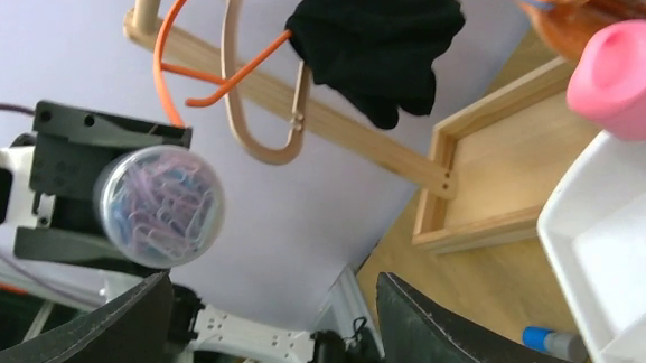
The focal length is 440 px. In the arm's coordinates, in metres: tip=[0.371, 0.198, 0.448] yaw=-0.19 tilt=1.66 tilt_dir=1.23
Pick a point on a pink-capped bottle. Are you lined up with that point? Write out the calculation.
Pink-capped bottle: pixel (607, 84)
Where the gripper would land if lowered straight down: right of the image
Gap right in the image ≈ 0.102 m, ignoring height (the point only appears left of the landing spot because of the viewpoint)
Gap up in the image ≈ 0.072 m
Image right, in the arm's axes = (cos(yaw), sin(yaw)) = (cos(-0.19), sin(-0.19)) = (0.982, -0.189)
Image up, in the arm's axes = (-sin(yaw), cos(yaw)) = (0.189, 0.982)
Move = gap right × image right + gap up × image up = 0.102 × (0.982, -0.189) + 0.072 × (0.189, 0.982) = (0.114, 0.051) m
Target = tip + move = (0.371, 0.198) + (0.114, 0.051) = (0.485, 0.249) m
Length of the move = √(0.114² + 0.051²) = 0.125 m
Lined up (within 0.02 m)? 0.125 ≥ 0.02, so no
